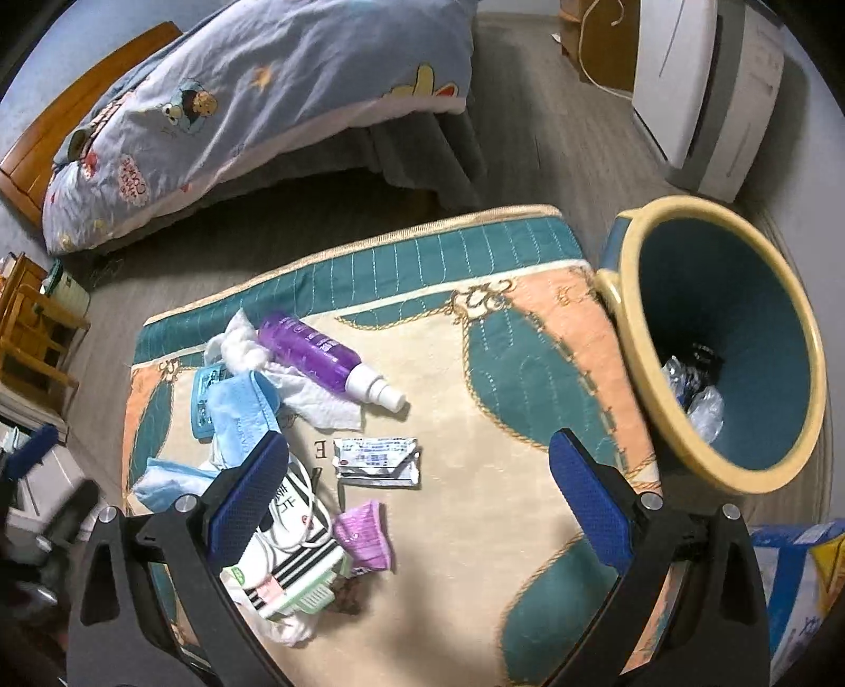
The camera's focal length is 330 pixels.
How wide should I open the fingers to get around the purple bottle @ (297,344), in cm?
around 3 centimetres
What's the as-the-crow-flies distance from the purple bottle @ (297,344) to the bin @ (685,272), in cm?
around 38 centimetres
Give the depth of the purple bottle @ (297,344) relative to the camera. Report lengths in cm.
around 22 centimetres
